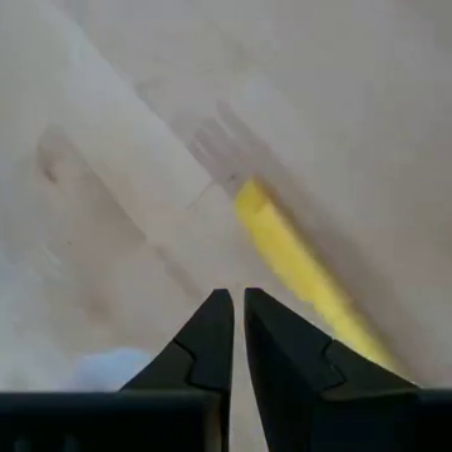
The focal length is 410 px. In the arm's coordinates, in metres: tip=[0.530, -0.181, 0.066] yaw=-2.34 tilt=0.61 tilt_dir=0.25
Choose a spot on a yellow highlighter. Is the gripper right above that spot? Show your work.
Yellow highlighter: at (295, 266)
Where the gripper would land: (299, 272)
Error right in the image ≈ -0.001 m
Error up in the image ≈ 0.003 m
Image right, in the arm's axes = (cos(yaw), sin(yaw)) = (cos(-2.34), sin(-2.34)) = (-0.696, -0.718)
Image up, in the arm's axes = (-sin(yaw), cos(yaw)) = (0.718, -0.696)
Move = error right × image right + error up × image up = -0.001 × (-0.696, -0.718) + 0.003 × (0.718, -0.696) = (0.003, -0.001) m
Goal = tip + move = (0.530, -0.181) + (0.003, -0.001) = (0.533, -0.182) m
Length of the move = √(0.003² + (-0.001)²) = 0.003 m
Lined up (within 0.02 m)? 0.003 < 0.02, so yes
